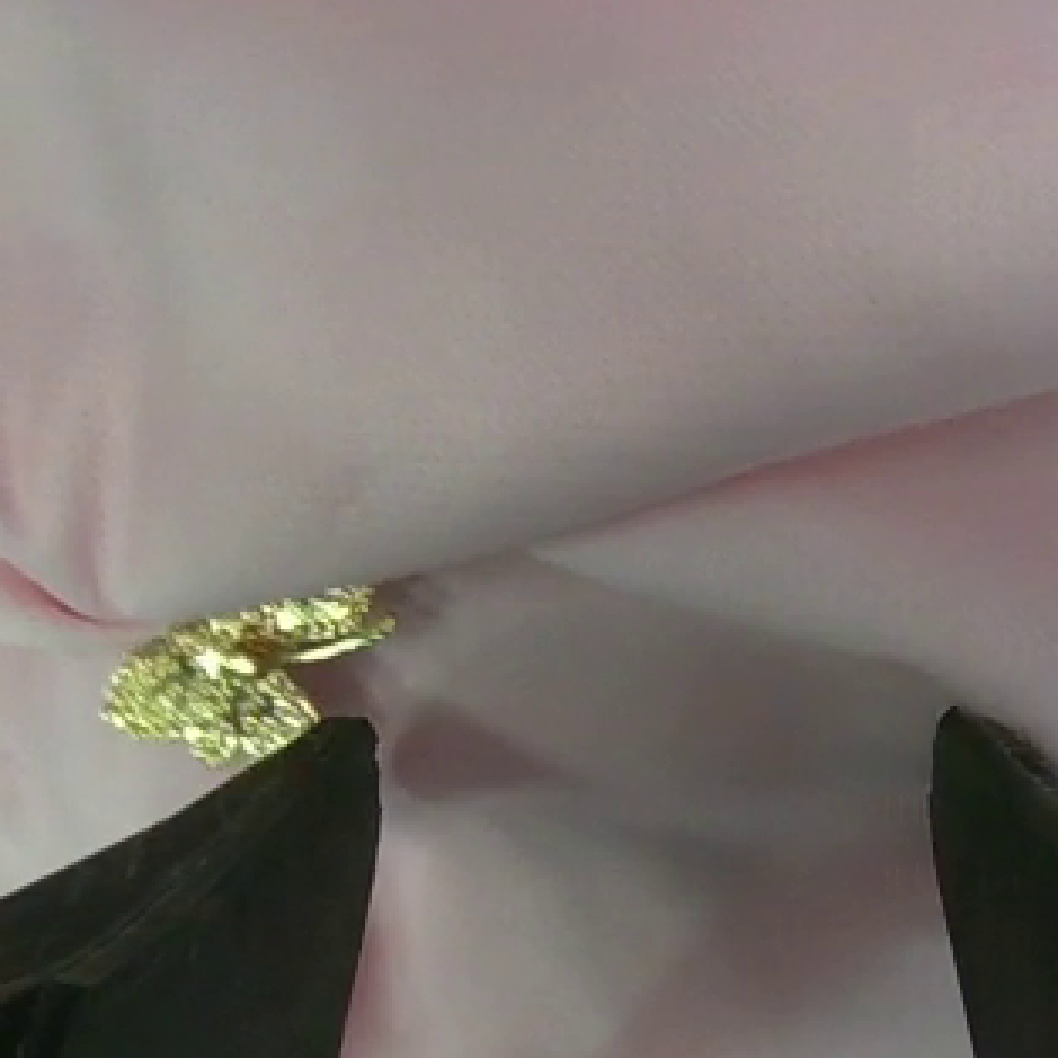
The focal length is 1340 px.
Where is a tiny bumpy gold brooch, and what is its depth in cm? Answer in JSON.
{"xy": [241, 677], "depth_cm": 15.3}
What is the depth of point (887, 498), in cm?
13.9
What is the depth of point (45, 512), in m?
0.15
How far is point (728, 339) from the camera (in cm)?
12.9
